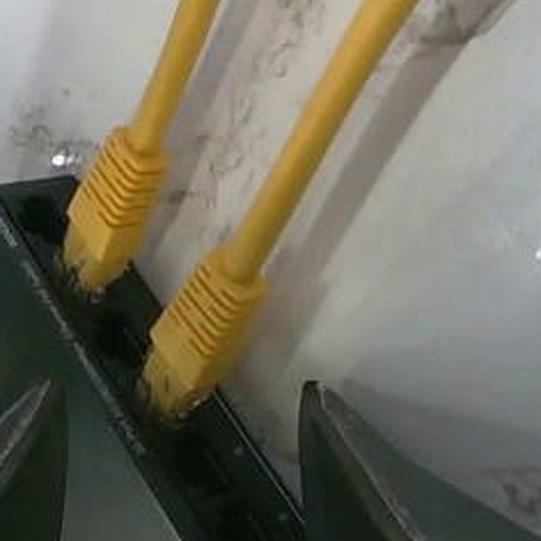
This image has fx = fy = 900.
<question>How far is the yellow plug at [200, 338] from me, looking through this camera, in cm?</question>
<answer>15.0</answer>
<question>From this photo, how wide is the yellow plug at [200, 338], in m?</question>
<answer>0.015</answer>
